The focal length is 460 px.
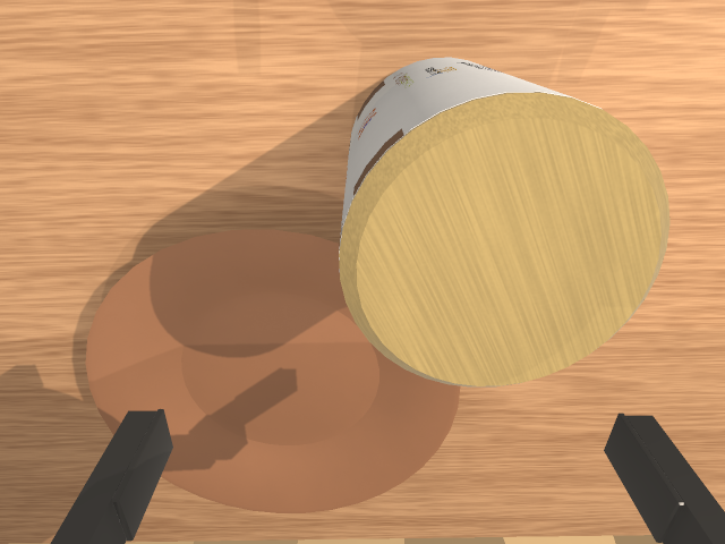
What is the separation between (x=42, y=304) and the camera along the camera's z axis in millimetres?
235

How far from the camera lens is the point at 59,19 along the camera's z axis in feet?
0.572

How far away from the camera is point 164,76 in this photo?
18.4cm

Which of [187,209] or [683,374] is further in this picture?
[683,374]

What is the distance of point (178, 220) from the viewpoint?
0.213 meters

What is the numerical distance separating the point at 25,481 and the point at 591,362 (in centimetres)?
36.1

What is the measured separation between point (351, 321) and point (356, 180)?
0.138 meters

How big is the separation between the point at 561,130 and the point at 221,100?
5.75 inches

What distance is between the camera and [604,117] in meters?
0.088

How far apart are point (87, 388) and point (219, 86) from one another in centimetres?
18.9

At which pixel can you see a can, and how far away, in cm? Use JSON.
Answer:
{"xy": [494, 224], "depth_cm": 9.6}

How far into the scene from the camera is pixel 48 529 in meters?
0.325

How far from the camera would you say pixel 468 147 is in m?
0.088

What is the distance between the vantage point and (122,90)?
0.611 feet

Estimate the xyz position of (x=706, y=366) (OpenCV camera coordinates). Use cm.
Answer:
(19.1, 5.3, 25.5)

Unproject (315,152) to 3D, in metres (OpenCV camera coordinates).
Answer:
(-0.020, -0.052, 0.198)

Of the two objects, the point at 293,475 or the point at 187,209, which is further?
the point at 293,475

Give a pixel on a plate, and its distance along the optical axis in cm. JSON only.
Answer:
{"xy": [262, 375], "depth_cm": 25.3}

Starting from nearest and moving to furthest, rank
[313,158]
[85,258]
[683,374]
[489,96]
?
[489,96] → [313,158] → [85,258] → [683,374]
